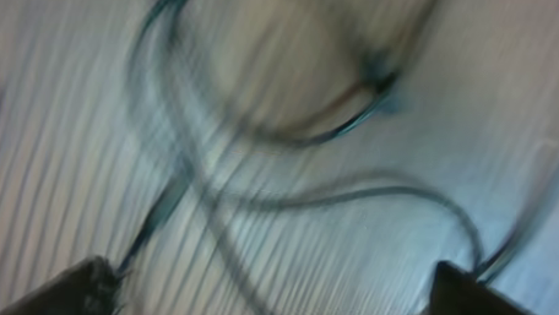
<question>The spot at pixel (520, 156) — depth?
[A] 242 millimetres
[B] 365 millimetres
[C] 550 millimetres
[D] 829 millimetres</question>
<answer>[A] 242 millimetres</answer>
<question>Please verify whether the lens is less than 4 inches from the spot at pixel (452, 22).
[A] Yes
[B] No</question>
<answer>[B] No</answer>
